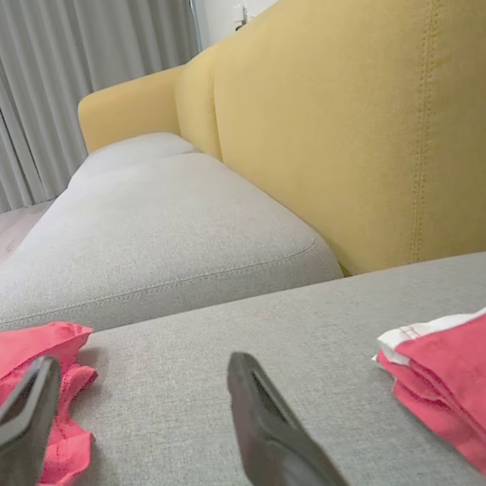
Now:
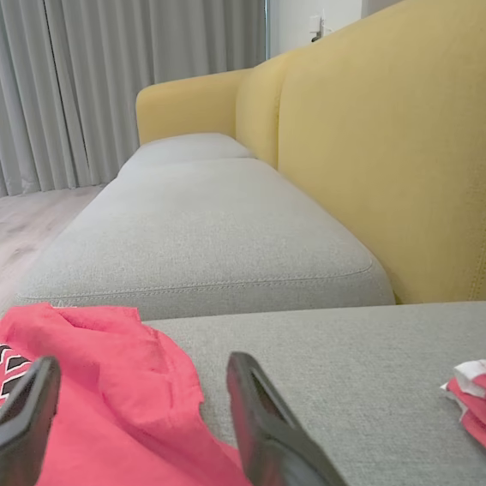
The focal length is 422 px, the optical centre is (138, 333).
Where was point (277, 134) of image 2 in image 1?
[216, 125]
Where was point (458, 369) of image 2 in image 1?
[380, 339]
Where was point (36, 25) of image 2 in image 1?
out of view
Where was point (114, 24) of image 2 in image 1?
[45, 38]
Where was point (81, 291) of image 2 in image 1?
[31, 311]
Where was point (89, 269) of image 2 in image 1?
[38, 288]
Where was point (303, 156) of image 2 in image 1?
[242, 144]
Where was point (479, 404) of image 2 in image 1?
[405, 372]
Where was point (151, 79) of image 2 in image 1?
[90, 88]
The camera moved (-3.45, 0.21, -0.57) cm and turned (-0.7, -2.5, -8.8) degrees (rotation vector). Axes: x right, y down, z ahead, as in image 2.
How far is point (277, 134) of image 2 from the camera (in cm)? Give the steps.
Match in image 1: (216, 125)
Lens distortion: small
Without the rotation = (216, 125) rotated by (0.7, 2.5, 8.8) degrees = (268, 132)
Shift in x = 268 − 277 = -9 px, too small to triangulate
Depth ≈ 142.2 cm
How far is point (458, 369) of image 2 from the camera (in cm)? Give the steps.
Match in image 1: (380, 339)
Lens distortion: too large to triangulate
Depth ≈ 21.8 cm
